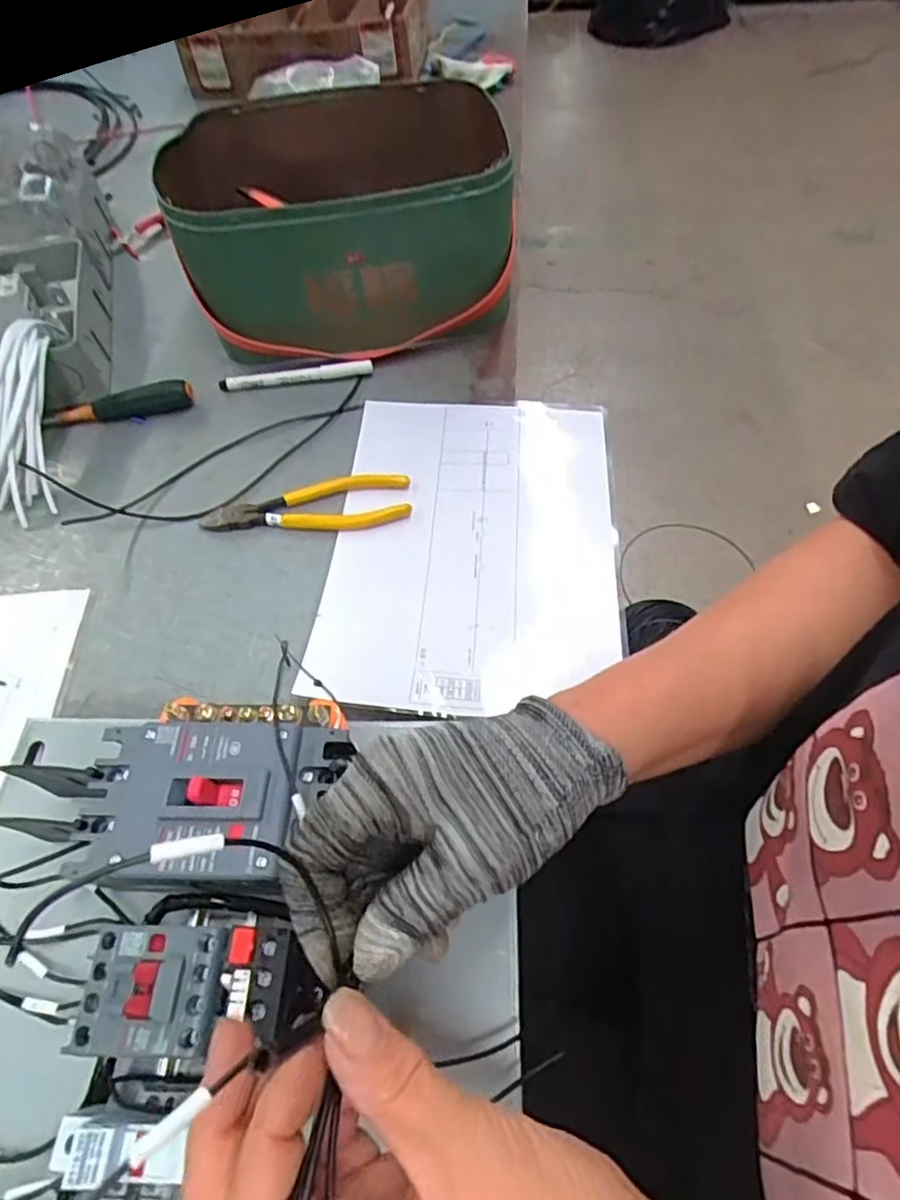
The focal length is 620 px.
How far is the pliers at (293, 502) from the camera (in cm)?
49.7
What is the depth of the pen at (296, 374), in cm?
58.1
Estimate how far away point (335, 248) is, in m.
0.540
